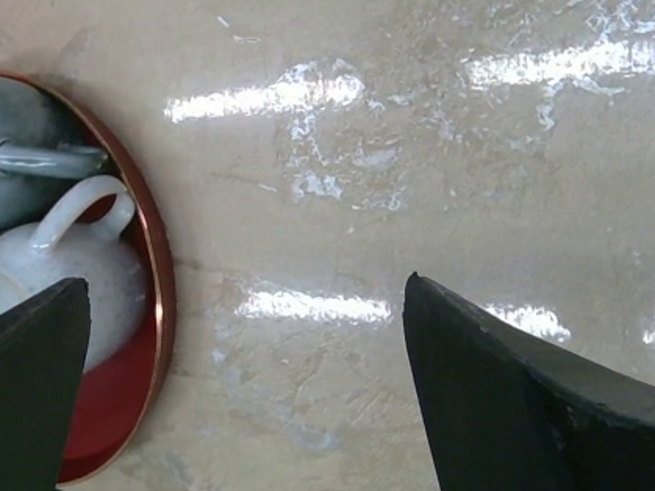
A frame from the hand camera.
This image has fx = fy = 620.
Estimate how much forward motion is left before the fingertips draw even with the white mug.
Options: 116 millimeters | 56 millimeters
116 millimeters
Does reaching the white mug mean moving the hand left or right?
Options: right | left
left
